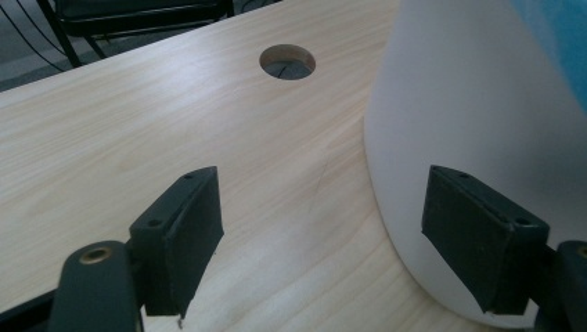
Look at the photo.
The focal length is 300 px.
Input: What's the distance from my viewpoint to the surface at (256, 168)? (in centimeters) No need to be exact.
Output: 20cm, roughly.
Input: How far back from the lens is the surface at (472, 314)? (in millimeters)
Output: Maybe 146mm.
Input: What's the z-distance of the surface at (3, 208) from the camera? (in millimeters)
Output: Its depth is about 169mm.
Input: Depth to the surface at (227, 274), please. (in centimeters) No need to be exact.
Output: 16cm or so.
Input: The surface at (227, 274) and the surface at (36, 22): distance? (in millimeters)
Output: approx 1314mm
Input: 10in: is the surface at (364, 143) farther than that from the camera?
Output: No.
